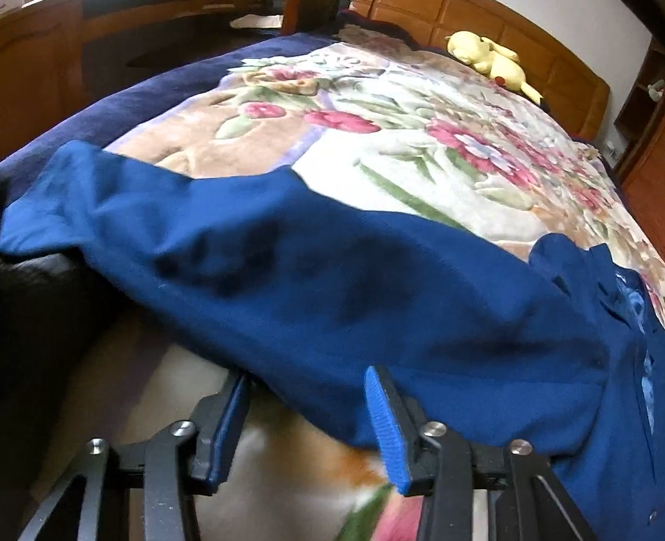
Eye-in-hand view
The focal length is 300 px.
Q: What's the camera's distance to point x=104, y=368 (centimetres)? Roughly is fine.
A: I'd say 9 cm.
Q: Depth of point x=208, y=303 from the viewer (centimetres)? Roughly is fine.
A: That's 11 cm.
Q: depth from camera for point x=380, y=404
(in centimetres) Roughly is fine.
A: Around 9 cm.
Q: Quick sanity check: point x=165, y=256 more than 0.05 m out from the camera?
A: Yes
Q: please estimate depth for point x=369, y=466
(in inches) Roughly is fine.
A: Point x=369, y=466 sits about 4 in away.
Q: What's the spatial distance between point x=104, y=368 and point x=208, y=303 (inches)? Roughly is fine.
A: That's roughly 2 in.
